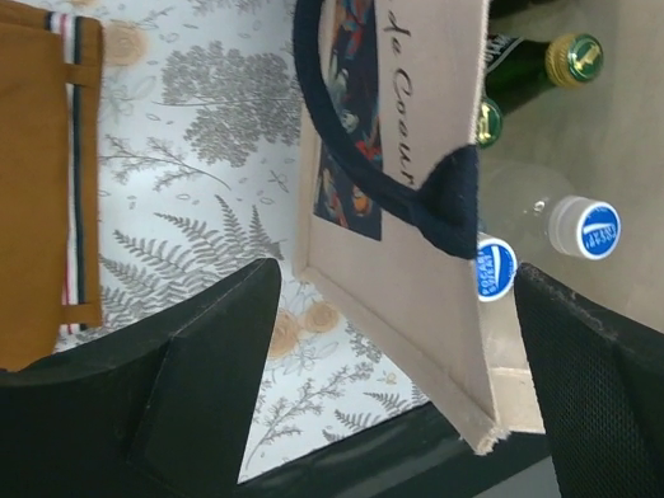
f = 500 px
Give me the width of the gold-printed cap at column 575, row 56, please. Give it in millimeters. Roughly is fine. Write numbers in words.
Thirty millimetres

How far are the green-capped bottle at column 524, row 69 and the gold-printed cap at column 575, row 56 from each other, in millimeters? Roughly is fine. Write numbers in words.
Thirty-eight millimetres

